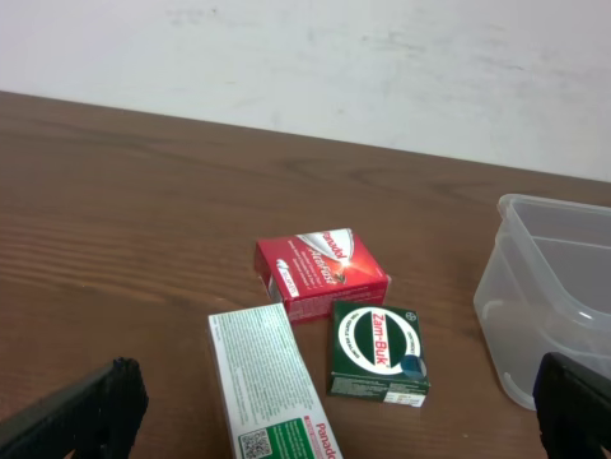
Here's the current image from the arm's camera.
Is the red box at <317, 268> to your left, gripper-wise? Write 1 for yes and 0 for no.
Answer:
1
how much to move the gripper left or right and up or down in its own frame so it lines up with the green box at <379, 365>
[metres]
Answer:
0.031 m right / 0.121 m down
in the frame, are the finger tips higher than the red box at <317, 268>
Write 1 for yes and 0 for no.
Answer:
0
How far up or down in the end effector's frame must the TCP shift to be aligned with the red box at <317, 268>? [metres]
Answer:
0.099 m down
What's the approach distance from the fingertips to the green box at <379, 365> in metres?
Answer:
0.129 m
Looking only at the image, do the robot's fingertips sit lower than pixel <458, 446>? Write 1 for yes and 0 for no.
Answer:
0
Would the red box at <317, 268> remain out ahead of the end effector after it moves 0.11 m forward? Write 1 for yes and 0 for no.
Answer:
1
